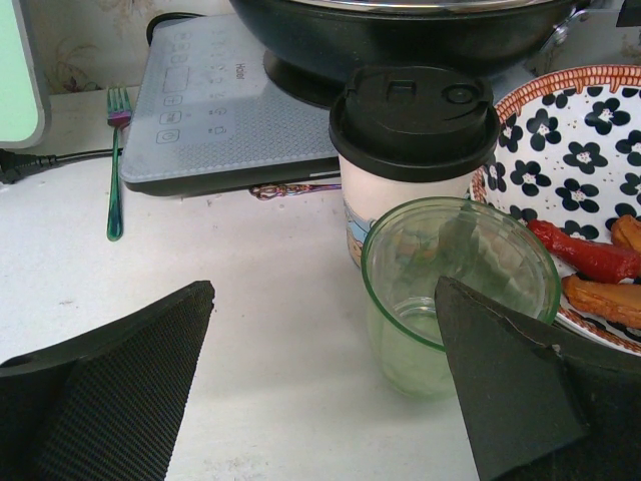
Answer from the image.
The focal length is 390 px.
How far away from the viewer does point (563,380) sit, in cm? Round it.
7
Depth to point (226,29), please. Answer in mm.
419
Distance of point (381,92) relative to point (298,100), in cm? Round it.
14
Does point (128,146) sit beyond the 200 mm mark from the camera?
yes
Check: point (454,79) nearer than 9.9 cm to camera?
no
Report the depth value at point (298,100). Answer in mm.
326
